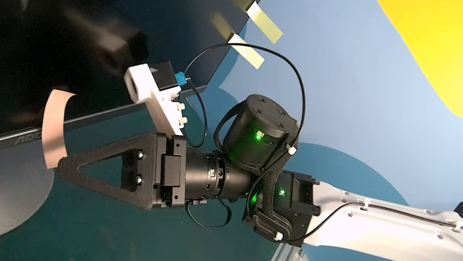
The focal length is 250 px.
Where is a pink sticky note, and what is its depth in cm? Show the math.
Position in the image: (51, 130)
Endpoints: (51, 168), (60, 90)
Apparent size = √((60 − 51)² + (168 − 90)²) = 79 px
Actual size ≈ 6.8 cm
Distance from the camera = focal length × actual size ÷ apparent size = 250 × 6.8 ÷ 79 = 21.5 cm
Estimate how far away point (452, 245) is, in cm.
26.4
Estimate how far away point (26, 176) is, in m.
0.363
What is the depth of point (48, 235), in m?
0.359
